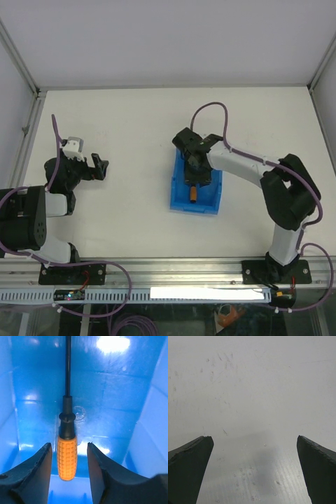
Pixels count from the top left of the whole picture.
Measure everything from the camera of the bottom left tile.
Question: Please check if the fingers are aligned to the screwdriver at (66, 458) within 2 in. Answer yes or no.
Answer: Yes.

